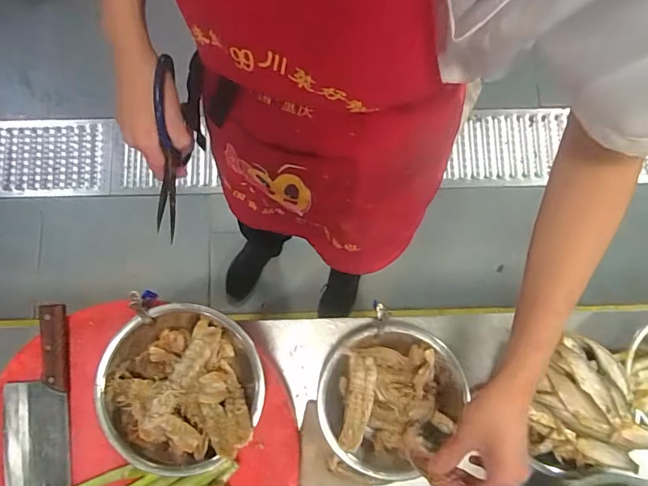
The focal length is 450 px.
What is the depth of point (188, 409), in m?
0.543
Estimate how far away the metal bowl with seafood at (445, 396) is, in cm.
66.5
